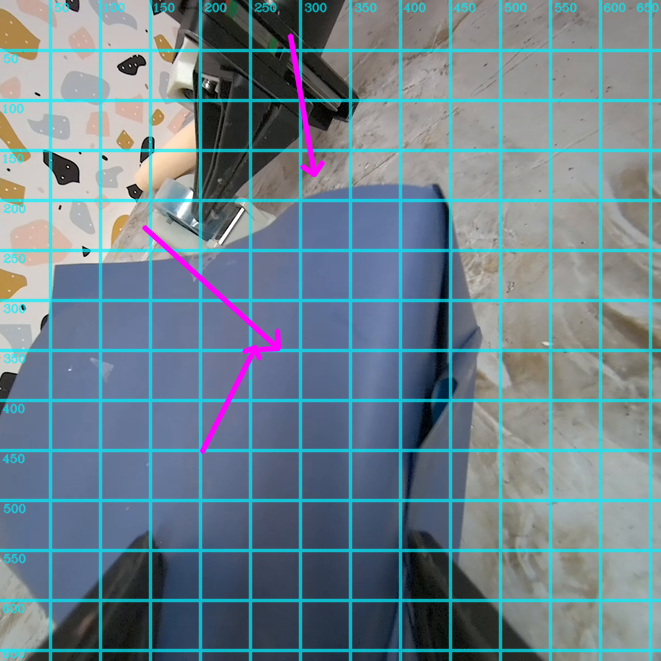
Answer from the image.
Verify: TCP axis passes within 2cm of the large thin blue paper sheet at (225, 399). no
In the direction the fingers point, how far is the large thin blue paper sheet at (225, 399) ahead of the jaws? approximately 2.8cm
